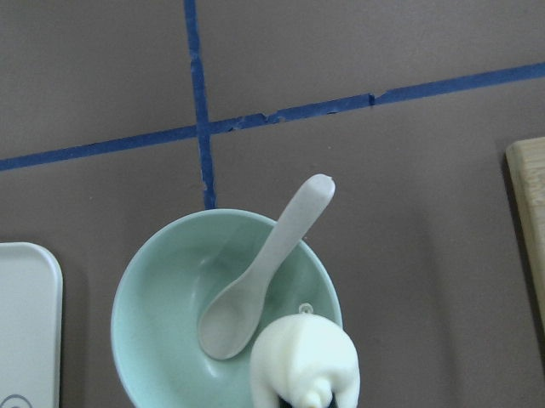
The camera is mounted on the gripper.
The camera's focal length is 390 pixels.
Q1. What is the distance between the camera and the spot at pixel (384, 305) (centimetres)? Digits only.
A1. 26.3

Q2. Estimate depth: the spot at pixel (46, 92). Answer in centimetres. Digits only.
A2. 33.8

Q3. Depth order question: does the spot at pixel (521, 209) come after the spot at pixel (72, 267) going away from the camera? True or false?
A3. False

